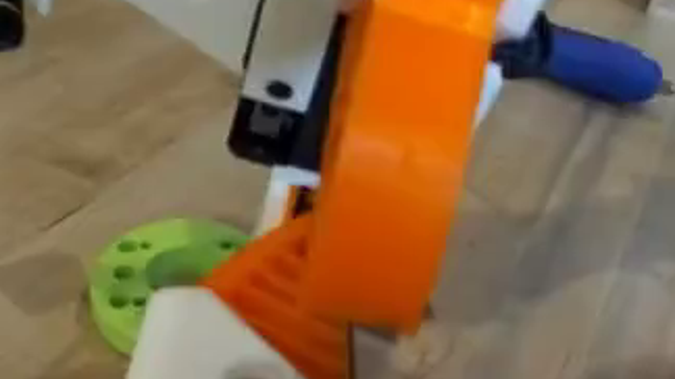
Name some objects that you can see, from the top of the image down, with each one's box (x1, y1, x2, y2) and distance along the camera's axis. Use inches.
blue screwdriver: [494, 15, 673, 104], 24.3 in
green plastic ring: [90, 219, 248, 356], 15.3 in

